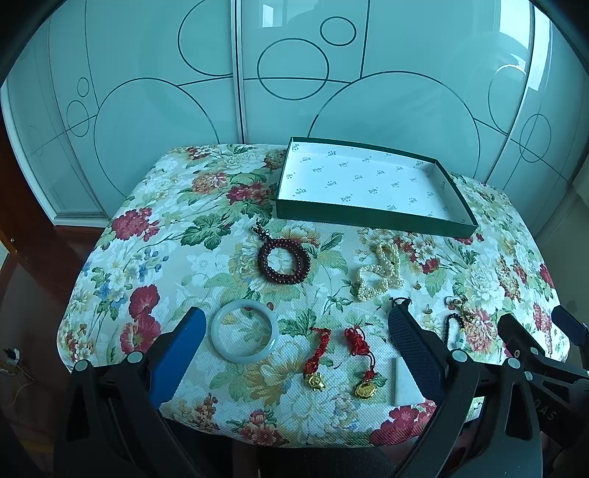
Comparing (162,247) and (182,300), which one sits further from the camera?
(162,247)

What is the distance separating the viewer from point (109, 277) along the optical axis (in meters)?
0.244

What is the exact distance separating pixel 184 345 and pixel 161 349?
0.047ft

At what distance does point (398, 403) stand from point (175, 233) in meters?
0.356

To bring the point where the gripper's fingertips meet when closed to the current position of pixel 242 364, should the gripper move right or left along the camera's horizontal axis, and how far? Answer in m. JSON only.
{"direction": "left", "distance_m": 0.054}

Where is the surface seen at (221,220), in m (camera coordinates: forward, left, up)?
(0.317, 0.111, 0.037)

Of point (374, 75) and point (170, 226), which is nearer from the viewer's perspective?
point (170, 226)

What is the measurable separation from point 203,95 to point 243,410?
59.3 centimetres

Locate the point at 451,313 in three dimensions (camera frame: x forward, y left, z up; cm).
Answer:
(23.2, -19.9, -8.6)

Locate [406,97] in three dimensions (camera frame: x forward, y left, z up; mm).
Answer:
(384, -245, 335)

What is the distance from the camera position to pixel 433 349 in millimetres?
70

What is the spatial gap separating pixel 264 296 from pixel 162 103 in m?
0.549

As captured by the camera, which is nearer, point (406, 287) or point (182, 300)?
point (182, 300)

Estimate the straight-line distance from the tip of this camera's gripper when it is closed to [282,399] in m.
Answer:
0.119

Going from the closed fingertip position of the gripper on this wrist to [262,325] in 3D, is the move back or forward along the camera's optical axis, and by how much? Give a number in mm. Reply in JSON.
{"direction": "forward", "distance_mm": 94}

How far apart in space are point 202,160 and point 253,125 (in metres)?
0.152

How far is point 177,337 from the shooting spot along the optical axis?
0.081 meters

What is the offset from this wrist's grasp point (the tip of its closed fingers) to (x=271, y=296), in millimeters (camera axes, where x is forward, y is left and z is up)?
(115, 29, -22)

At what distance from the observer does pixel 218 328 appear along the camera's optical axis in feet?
0.699

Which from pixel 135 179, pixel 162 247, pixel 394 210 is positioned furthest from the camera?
pixel 135 179

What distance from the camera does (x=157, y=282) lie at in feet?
0.815

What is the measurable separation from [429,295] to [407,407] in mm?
144

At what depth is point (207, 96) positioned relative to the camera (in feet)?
1.366

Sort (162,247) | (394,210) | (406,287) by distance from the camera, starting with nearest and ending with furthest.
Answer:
(406,287)
(162,247)
(394,210)

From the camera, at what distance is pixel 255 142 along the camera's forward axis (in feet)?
1.696

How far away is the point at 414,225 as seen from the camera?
305mm

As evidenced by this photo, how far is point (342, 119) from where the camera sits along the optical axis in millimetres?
454
